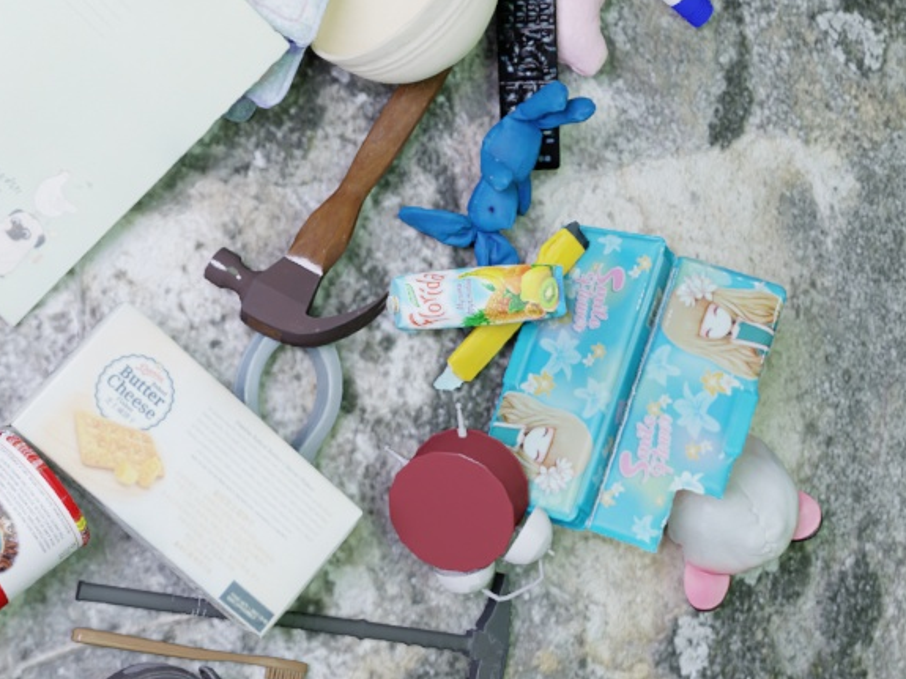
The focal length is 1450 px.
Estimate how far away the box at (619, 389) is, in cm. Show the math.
Edge pixels: (656, 236), (559, 524)
True span ≈ 22.4 cm
Apparent span = sqrt((656 - 559)^2 + (524 - 236)^2) = 304 px
Distance = focal length * true span / apparent span = 1450 * 22.4 / 304 = 106.8 cm
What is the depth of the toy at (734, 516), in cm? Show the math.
Edge pixels: (686, 599), (814, 499)
True span ≈ 12.9 cm
Apparent span = sqrt((814 - 686)^2 + (599 - 499)^2) = 162 px
Distance = focal length * true span / apparent span = 1450 * 12.9 / 162 = 115.5 cm
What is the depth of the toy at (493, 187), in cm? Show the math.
Edge pixels: (552, 81), (457, 247)
True span ≈ 14.0 cm
Apparent span = sqrt((552 - 457)^2 + (247 - 81)^2) = 191 px
Distance = focal length * true span / apparent span = 1450 * 14.0 / 191 = 106.3 cm
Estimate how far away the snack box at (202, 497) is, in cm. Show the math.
Edge pixels: (66, 359), (314, 577)
True span ≈ 21.0 cm
Apparent span = sqrt((314 - 66)^2 + (577 - 359)^2) = 330 px
Distance = focal length * true span / apparent span = 1450 * 21.0 / 330 = 92.3 cm
